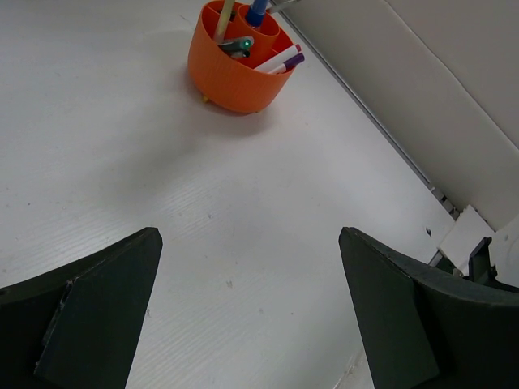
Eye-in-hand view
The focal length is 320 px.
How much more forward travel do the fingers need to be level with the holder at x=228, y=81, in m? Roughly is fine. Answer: 0.30 m
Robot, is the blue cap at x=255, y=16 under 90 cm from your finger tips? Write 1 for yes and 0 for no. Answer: 1
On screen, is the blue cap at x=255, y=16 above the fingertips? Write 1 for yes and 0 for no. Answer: 1
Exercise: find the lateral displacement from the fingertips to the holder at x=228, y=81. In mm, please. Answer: 38 mm left
